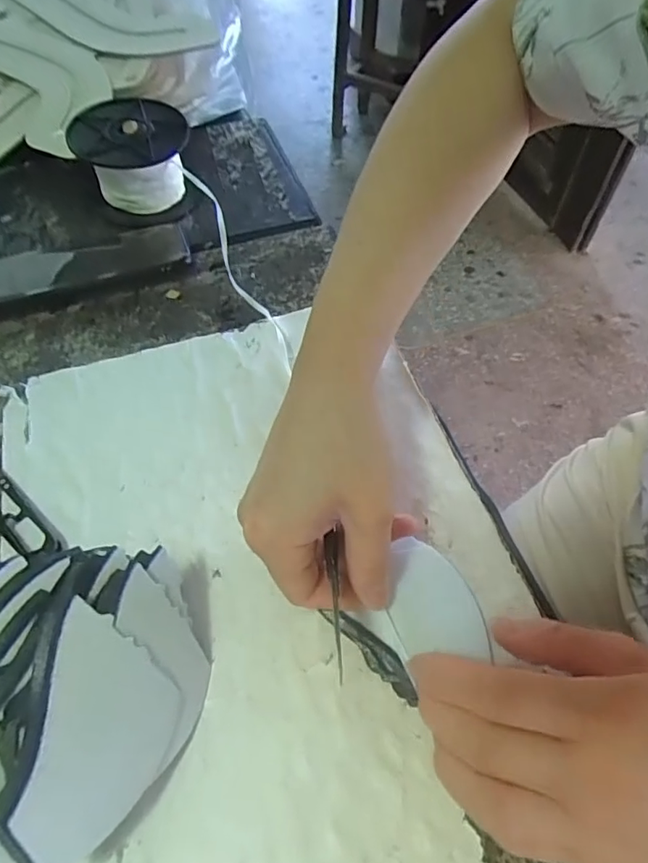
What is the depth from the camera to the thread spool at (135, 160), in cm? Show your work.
Edges: (65, 137), (189, 137)
Real size across the view ≈ 10.6 cm
Size in the image = 189 - 65 = 124 px
Focal length ≈ 540 px
Distance from the camera = focal length · real size / size in the image = 540 · 10.6 / 124 = 46.2 cm
